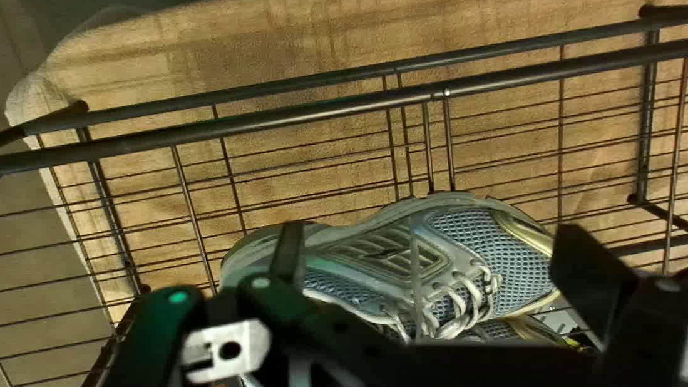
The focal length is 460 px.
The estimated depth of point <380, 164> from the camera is 67.8 cm.
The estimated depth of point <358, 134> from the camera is 66.0 cm.
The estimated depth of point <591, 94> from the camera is 66.8 cm.
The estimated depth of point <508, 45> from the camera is 49.7 cm.
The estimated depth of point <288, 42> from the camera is 61.2 cm.
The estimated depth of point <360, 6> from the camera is 60.5 cm.
